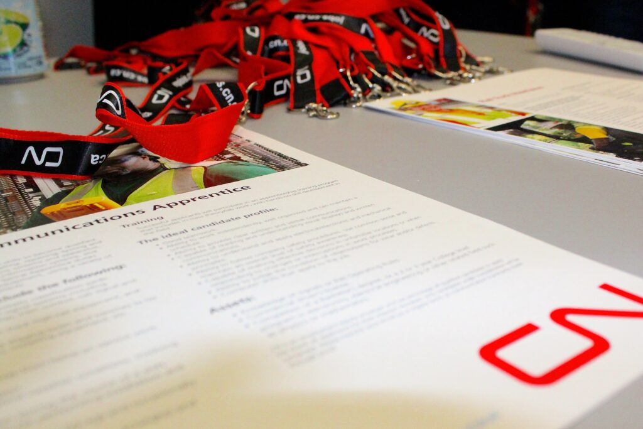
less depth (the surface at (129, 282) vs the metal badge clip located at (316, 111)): the surface at (129, 282)
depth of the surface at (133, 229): 40.4cm
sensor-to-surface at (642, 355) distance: 33.4cm
